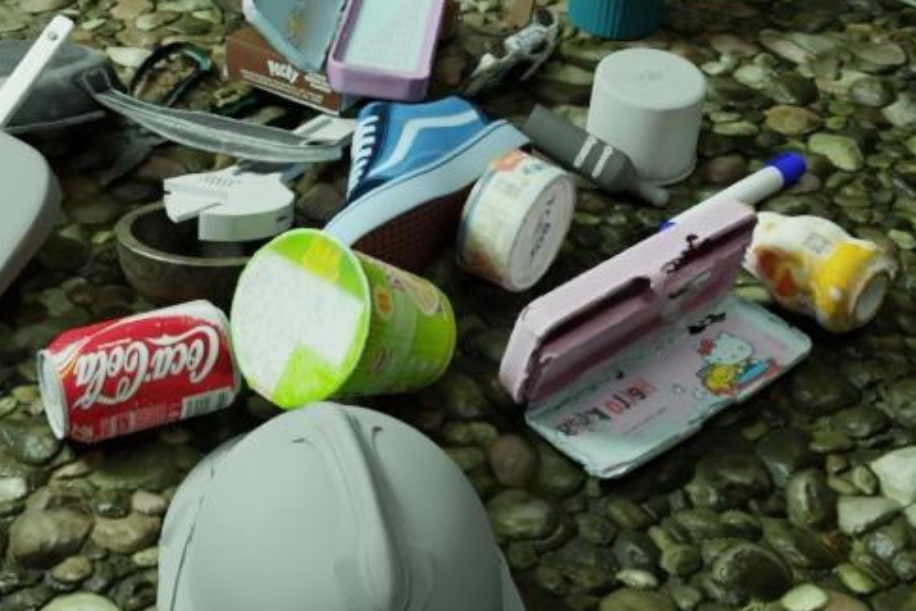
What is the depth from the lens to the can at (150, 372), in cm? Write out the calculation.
Edge pixels: (40, 396), (232, 348)
Actual span parallel to the image plane ≈ 11.3 cm
Span in pixels = √((232 - 40)² + (396 - 348)²) = 198 px
Focal length ≈ 1730 px
Depth = focal length · actual span / span in pixels = 1730 · 11.3 / 198 = 98.7 cm
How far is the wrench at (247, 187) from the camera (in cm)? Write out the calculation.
Edge pixels: (162, 203), (355, 123)
Actual span parallel to the image plane ≈ 14.0 cm
Span in pixels = √((355 - 162)² + (203 - 123)²) = 209 px
Depth = focal length · actual span / span in pixels = 1730 · 14.0 / 209 = 115.9 cm
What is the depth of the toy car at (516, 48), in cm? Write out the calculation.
Edge pixels: (463, 97), (556, 21)
Actual span parallel to the image plane ≈ 9.3 cm
Span in pixels = √((556 - 463)² + (97 - 21)²) = 120 px
Depth = focal length · actual span / span in pixels = 1730 · 9.3 / 120 = 134.1 cm
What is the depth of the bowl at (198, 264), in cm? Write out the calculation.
Edge pixels: (114, 242), (266, 242)
Actual span parallel to the image plane ≈ 9.4 cm
Span in pixels = 266 - 114 = 152 px
Depth = focal length · actual span / span in pixels = 1730 · 9.4 / 152 = 107.0 cm
